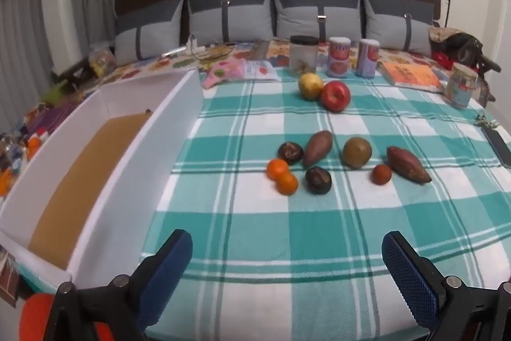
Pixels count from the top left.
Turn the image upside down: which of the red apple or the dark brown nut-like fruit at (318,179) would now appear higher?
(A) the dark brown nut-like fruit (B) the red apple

A

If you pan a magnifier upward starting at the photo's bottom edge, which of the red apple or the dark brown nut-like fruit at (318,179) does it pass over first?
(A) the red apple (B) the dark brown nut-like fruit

B

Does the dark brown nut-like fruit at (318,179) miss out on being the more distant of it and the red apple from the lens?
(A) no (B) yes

B

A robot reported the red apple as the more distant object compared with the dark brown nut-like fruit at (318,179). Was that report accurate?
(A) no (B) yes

B

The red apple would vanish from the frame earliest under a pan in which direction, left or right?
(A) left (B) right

A

